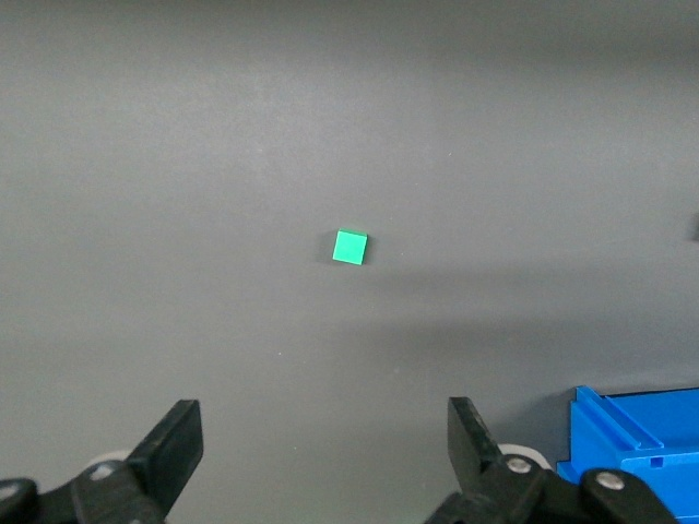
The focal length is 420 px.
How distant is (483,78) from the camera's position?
0.502 meters

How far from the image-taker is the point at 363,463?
605mm

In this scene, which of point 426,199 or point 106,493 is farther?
point 426,199

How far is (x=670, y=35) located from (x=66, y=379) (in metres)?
0.883

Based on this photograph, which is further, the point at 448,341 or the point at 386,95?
the point at 448,341

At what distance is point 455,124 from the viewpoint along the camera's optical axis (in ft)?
1.683

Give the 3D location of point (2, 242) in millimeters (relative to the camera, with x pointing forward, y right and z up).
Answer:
(545, -455, 31)

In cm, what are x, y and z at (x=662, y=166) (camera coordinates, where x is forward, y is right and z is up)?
(52.0, 38.4, 12.4)

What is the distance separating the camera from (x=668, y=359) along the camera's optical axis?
570mm

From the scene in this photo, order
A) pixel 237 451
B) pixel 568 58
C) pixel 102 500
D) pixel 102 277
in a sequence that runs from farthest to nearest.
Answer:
1. pixel 237 451
2. pixel 102 277
3. pixel 568 58
4. pixel 102 500

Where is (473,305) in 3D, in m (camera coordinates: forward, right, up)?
(0.557, 0.159, -0.051)

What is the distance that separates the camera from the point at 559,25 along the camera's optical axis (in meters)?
0.490

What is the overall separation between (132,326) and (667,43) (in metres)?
0.752

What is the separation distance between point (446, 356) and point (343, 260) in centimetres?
19.3

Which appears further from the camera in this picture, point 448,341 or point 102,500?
point 448,341

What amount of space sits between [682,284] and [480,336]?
271 mm

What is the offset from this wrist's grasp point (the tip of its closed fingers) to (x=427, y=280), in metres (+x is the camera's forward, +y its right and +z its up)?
(0.387, 0.107, 0.045)

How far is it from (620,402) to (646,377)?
50mm

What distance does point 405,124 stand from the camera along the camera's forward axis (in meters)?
0.514

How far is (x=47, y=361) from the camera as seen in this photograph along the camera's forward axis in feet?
1.895

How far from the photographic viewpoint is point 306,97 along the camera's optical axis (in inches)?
20.02

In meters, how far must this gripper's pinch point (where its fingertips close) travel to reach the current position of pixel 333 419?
0.454

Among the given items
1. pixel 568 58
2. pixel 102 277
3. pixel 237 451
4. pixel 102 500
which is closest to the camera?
pixel 102 500

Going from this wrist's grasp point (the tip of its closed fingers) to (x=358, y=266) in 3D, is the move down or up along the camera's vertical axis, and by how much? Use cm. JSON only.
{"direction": "up", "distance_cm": 6.2}

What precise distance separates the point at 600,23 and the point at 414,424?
553 mm

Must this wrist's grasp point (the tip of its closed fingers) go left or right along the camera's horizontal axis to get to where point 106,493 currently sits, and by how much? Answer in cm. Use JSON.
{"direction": "left", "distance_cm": 4.7}

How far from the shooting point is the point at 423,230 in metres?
0.539
